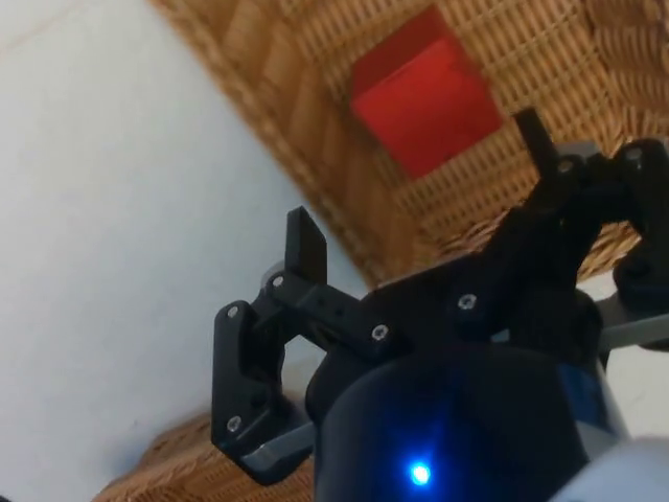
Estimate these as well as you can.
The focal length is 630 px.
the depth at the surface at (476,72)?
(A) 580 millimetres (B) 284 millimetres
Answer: (B)
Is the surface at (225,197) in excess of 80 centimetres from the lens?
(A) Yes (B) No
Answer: (B)
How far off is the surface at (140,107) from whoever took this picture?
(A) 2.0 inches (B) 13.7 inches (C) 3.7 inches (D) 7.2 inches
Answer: (B)
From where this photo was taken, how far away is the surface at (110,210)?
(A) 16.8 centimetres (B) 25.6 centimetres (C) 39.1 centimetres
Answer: (C)
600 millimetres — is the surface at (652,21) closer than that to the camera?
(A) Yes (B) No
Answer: (A)
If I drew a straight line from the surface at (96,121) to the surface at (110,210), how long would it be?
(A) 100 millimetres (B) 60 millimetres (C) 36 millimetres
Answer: (B)
